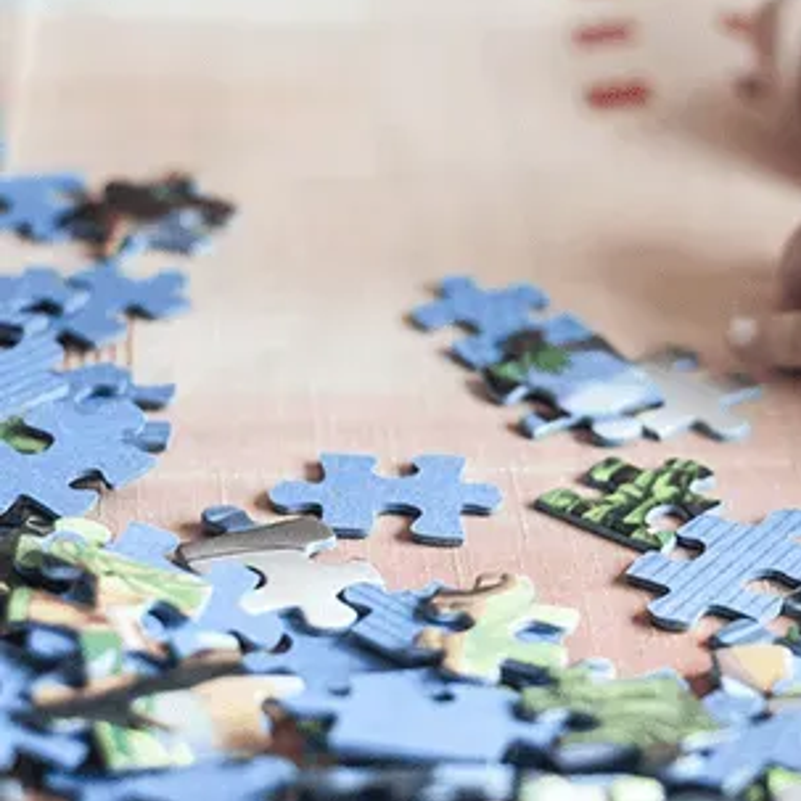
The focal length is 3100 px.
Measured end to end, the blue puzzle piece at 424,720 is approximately 0.036 metres.
